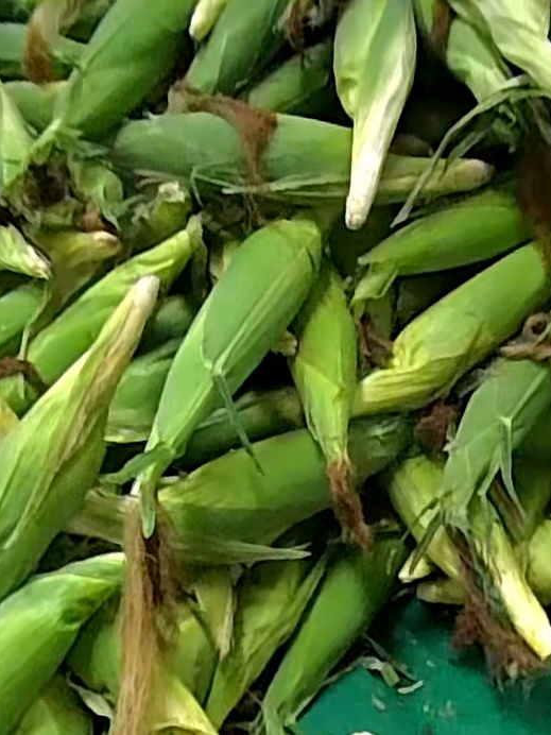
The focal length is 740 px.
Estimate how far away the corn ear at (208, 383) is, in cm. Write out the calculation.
Opposite edges: (314, 220), (136, 505)
Actual span ≈ 25.6 cm
Span in pixels = √((314 - 136)² + (505 - 220)²) = 336 px
Distance = focal length · actual span / span in pixels = 740 · 25.6 / 336 = 56.4 cm
